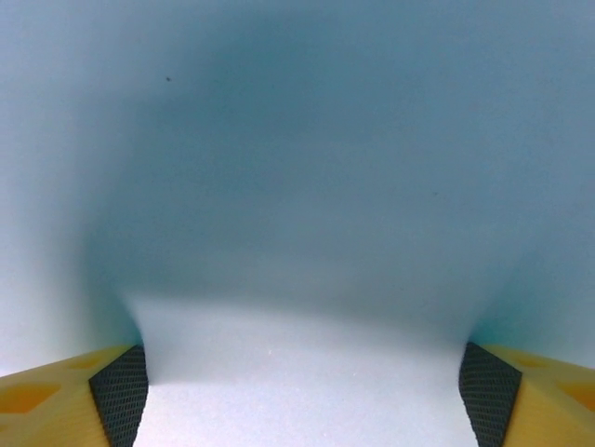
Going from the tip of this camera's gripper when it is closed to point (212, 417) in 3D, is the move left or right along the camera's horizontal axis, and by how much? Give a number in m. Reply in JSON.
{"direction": "left", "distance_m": 0.025}

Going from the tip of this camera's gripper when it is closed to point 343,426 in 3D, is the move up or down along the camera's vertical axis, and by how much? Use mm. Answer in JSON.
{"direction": "down", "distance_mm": 19}

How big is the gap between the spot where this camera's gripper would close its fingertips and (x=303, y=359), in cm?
0.3

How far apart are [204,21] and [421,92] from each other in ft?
0.14

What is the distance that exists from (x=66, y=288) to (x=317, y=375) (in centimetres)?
6.4

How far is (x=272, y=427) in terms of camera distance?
9.8 centimetres

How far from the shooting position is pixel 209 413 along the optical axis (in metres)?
0.10

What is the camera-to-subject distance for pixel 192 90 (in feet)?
0.23

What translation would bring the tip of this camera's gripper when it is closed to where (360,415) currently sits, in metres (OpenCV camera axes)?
(0.015, 0.016, 0.004)

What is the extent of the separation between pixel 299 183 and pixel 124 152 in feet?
0.12

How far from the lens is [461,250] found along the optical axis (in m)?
0.08

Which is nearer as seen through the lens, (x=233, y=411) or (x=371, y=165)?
(x=371, y=165)

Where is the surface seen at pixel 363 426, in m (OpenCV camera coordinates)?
(0.018, 0.054, 0.098)

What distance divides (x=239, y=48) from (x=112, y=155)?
1.32 inches

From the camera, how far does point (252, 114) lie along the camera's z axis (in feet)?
0.23

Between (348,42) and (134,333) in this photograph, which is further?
(134,333)

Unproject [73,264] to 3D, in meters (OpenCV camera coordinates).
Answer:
(-0.052, 0.008, 0.083)

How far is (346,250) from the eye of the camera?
81 mm

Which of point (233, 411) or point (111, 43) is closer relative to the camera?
point (111, 43)

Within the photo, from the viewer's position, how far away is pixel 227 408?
96 millimetres

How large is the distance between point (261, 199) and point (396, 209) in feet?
0.09

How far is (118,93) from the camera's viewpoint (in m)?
0.07

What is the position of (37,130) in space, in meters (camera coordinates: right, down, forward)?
(-0.053, -0.020, 0.073)

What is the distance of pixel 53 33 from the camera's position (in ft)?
0.22

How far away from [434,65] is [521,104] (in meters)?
0.02
